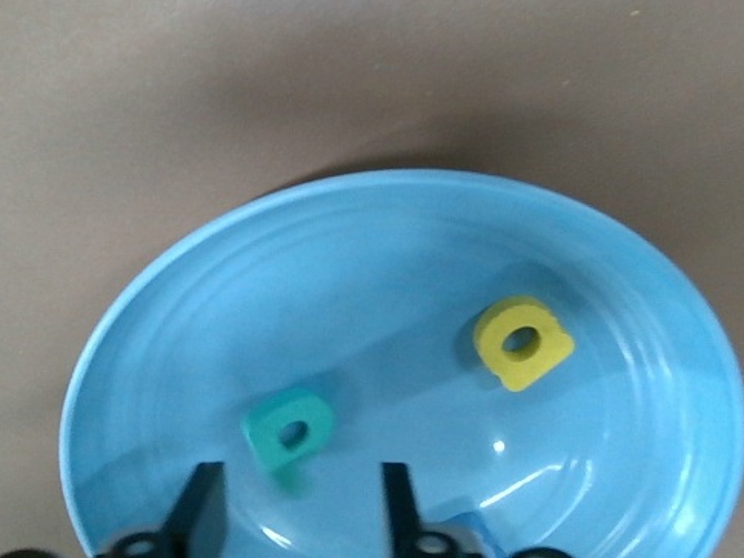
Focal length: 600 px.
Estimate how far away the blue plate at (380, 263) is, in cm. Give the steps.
True span: about 18.3 cm
Opposite edges: (62, 415), (741, 383)
Span in the image = sqrt((741 - 62)^2 + (415 - 383)^2) = 680 px
Depth = focal length * true span / span in the image = 600 * 18.3 / 680 = 16.1 cm
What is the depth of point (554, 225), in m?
0.148
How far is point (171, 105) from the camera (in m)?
0.157
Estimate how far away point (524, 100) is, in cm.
15.6
